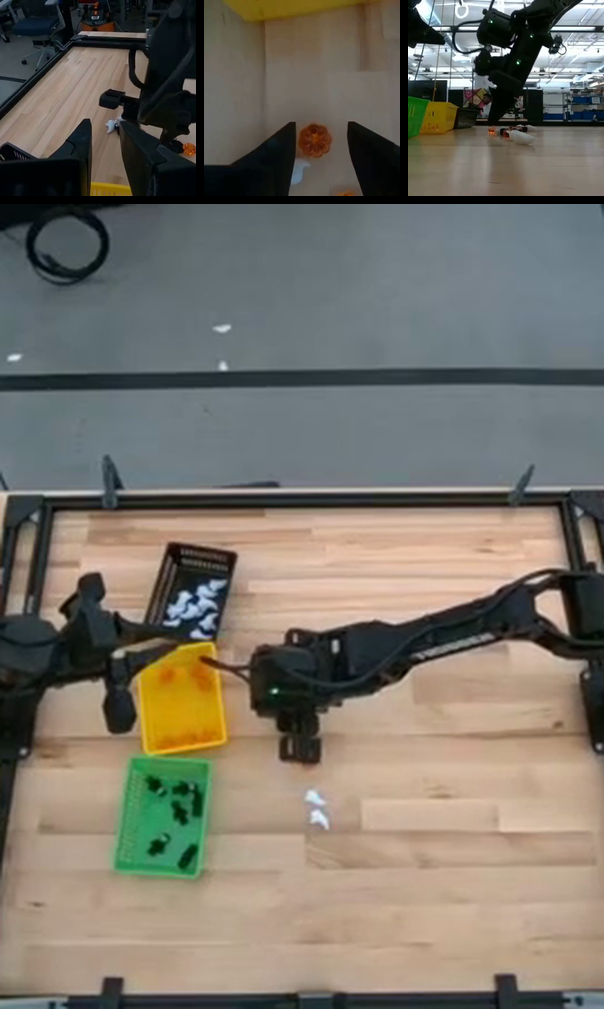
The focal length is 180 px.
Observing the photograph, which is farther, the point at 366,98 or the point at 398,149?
the point at 366,98

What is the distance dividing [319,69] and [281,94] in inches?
1.34

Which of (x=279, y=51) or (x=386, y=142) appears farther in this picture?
(x=279, y=51)

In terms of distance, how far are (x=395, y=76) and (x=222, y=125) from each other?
135 mm

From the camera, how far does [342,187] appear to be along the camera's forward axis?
0.412 feet

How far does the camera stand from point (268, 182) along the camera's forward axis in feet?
0.178

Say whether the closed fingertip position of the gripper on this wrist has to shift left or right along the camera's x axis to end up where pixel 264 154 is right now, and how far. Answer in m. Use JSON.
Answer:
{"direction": "left", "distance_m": 0.025}

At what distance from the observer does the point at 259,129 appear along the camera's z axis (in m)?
0.128

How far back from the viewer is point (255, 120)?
0.128 metres

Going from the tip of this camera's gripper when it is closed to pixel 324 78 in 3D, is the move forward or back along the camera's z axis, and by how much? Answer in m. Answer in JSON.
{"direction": "forward", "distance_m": 0.025}

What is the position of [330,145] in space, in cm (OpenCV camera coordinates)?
(2.0, 3.4, 12.8)

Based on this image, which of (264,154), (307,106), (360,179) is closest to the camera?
(264,154)

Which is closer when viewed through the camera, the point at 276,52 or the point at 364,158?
the point at 364,158

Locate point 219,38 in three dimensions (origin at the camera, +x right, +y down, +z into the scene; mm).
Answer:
(-62, -45, 133)

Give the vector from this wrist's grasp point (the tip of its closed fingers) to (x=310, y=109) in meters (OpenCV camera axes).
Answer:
(-0.005, -0.011, 0.022)

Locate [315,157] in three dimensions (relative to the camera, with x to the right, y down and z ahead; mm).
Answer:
(9, 41, 124)

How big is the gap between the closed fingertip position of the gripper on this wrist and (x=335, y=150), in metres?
0.030

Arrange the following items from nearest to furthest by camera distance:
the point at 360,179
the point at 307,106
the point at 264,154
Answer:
the point at 264,154, the point at 360,179, the point at 307,106

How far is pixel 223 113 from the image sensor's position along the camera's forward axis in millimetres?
128

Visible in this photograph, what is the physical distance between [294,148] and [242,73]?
0.070m

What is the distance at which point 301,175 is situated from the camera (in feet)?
0.410

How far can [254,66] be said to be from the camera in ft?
0.434

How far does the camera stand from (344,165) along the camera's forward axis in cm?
12.7

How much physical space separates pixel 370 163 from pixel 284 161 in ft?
0.120

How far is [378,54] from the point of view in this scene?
0.450 ft

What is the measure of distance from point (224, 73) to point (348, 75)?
0.093m

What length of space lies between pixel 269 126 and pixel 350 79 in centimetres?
7.0
